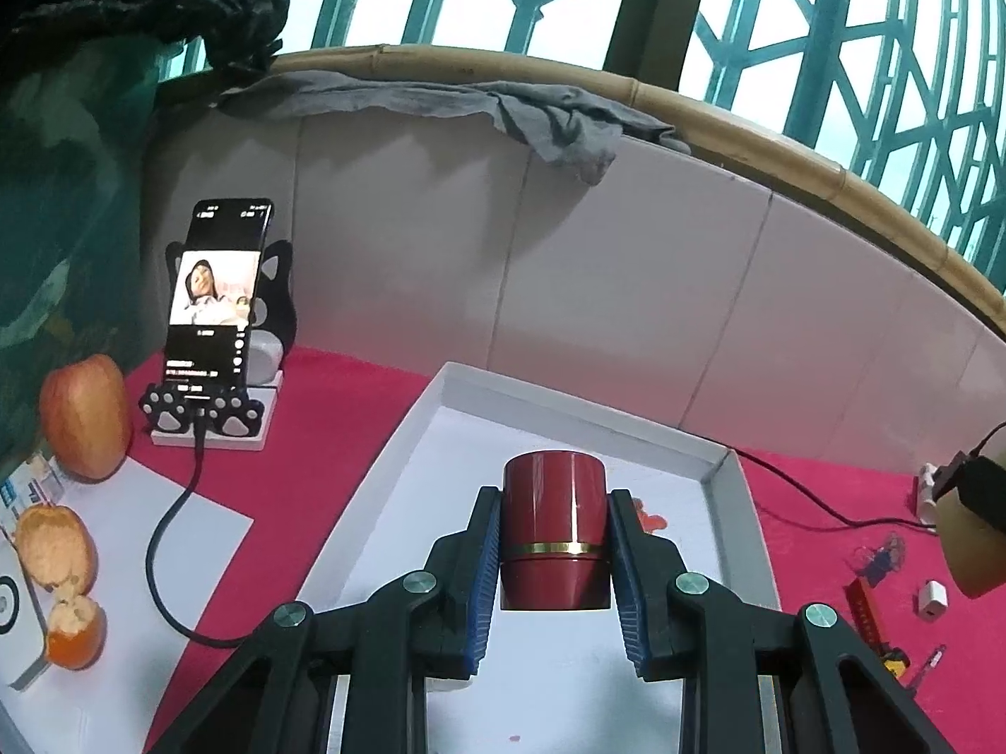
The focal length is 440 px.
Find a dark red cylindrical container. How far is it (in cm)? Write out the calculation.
Position in the image: (554, 531)
Opposite edges: (501, 531), (606, 529)
Size in the image = √((606 - 501)² + (531 - 529)²) = 105 px
Actual size ≈ 2.5 cm
Distance = focal length · actual size / size in the image = 440 · 2.5 / 105 = 10.5 cm
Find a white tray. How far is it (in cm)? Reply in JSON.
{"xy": [445, 404], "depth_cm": 34.9}
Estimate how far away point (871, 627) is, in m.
0.237
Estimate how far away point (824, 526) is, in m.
0.348
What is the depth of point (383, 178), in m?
0.293
